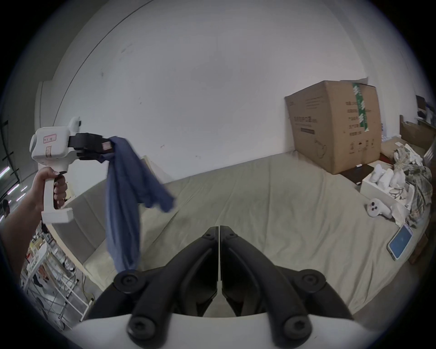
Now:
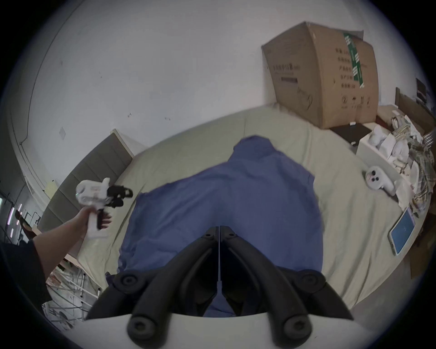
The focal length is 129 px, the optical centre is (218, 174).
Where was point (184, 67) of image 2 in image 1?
[219, 113]
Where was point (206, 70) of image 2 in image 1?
[237, 117]
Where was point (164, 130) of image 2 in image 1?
[193, 166]
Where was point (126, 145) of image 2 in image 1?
[153, 173]
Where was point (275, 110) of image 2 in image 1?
[294, 158]
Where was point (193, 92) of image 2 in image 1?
[224, 136]
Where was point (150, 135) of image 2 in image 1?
[178, 168]
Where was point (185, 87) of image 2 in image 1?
[217, 130]
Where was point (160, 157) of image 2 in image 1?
[190, 191]
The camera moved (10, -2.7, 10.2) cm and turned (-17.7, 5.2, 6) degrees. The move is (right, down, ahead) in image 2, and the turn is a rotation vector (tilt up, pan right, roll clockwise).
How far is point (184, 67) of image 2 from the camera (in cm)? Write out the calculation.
In image 1: (219, 113)
Lens distortion: too large to triangulate
Estimated depth ≈ 73.3 cm
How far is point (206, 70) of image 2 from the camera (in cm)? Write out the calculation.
In image 1: (237, 117)
Lens distortion: too large to triangulate
Estimated depth ≈ 75.4 cm
